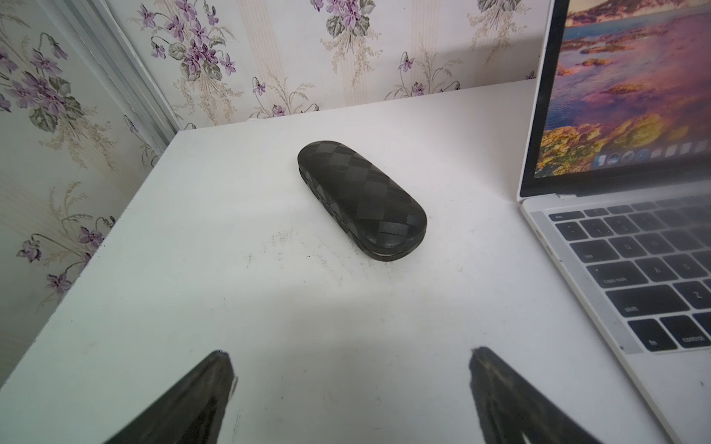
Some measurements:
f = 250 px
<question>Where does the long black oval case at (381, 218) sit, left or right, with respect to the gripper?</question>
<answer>right</answer>
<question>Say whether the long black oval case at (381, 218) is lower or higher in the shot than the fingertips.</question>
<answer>Higher.</answer>
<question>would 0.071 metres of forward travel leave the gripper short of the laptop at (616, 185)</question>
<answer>Yep.</answer>
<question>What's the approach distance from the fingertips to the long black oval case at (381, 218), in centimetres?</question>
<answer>11.0</answer>
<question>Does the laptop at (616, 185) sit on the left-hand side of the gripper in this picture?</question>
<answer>Nope.</answer>
